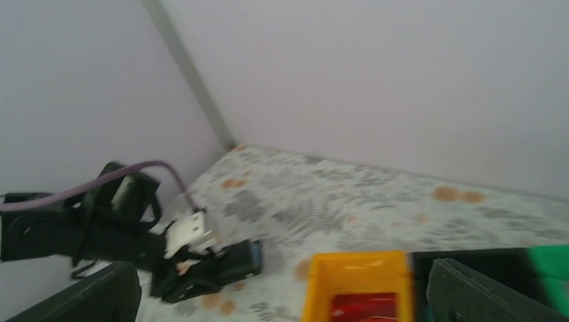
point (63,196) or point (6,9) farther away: point (6,9)
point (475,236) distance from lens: 44.9 cm
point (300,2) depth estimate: 51.5 cm
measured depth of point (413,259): 36.8 cm
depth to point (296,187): 68.7 cm
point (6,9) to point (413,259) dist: 80.6 cm
